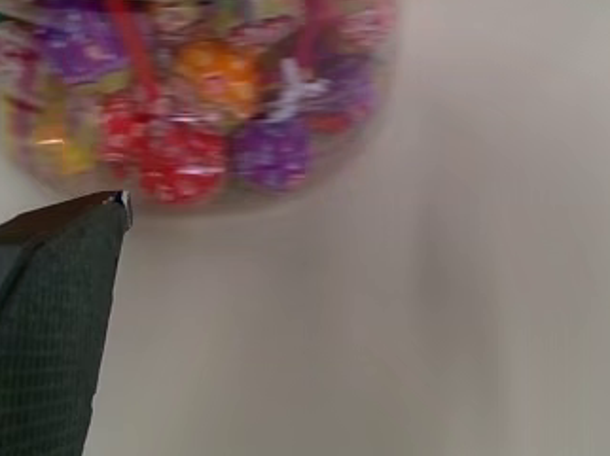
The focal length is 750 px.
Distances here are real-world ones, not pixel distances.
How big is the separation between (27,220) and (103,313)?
15 millimetres

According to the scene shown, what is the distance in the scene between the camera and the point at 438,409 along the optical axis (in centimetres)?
16.7

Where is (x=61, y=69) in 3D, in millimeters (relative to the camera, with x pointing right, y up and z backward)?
(-57, 37, -177)

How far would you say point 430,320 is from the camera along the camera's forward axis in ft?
0.610

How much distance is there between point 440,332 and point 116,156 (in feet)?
0.302

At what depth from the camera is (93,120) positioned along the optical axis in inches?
7.35

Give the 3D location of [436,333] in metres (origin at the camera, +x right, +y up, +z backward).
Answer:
(0.032, -0.026, -0.183)

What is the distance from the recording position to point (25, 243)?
7.8cm

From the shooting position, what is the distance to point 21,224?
0.087 meters

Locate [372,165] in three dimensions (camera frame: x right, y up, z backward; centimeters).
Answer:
(2.1, 1.9, -22.6)

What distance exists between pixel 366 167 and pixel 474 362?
74 millimetres

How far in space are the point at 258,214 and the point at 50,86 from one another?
0.067 m

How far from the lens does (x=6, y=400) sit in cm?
6.9

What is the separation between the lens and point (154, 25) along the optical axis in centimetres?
16.7

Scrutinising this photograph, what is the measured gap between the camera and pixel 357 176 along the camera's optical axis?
0.734ft

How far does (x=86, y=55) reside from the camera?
17.3 centimetres
